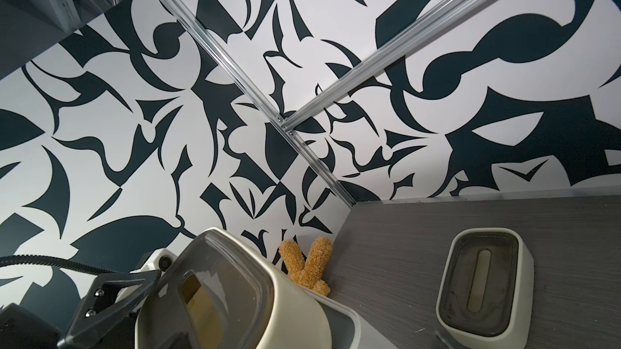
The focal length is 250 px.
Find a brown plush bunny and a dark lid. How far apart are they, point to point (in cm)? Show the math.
Brown plush bunny: at (305, 271), depth ≈ 80.4 cm
Dark lid: at (477, 296), depth ≈ 42.5 cm
Difference across the image ≈ 31.4 cm
Depth difference = 80.4 − 42.5 = 37.9 cm
Distance = √(difference across the image² + depth difference²) = √(31.4² + 37.9²) = 49.2 cm
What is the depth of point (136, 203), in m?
0.66
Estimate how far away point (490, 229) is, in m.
0.47
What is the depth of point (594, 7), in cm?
32.0
